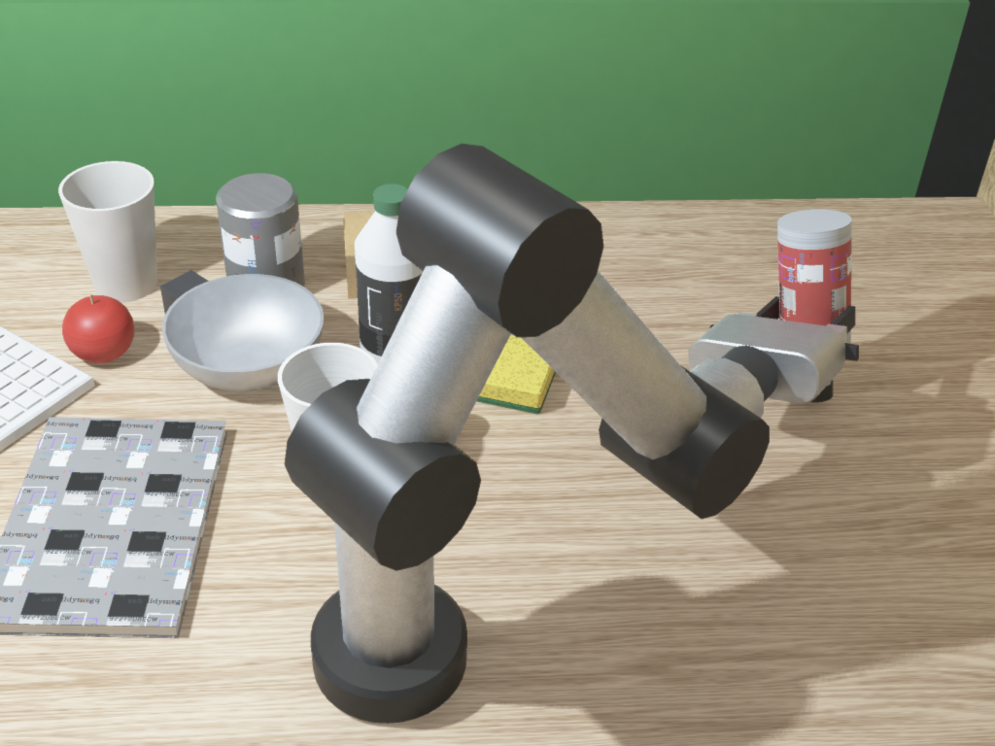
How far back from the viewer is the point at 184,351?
113.3 centimetres

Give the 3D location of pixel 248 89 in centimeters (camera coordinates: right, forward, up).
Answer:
(-29.1, 148.2, 33.0)

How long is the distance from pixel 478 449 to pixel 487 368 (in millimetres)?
333

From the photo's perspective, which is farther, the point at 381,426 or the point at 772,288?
the point at 772,288

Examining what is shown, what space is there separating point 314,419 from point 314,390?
10.58 inches

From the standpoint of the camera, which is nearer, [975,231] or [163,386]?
[163,386]

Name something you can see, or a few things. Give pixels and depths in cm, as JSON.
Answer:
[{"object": "bowl", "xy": [241, 329], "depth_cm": 117.7}, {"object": "cup", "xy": [116, 230], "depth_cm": 115.3}]

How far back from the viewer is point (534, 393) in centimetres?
109.6

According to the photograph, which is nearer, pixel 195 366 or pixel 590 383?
pixel 590 383

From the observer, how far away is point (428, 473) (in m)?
0.739

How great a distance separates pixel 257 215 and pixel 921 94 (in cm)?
85.7

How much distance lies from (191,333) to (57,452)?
6.76 inches

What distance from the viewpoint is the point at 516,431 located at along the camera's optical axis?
1094 mm

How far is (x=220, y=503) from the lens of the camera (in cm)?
101.9

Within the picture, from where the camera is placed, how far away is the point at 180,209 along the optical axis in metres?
1.341

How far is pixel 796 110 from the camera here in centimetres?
154.7

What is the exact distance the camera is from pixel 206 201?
157.6 cm

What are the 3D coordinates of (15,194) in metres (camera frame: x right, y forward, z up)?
(-0.589, 1.552, 0.218)
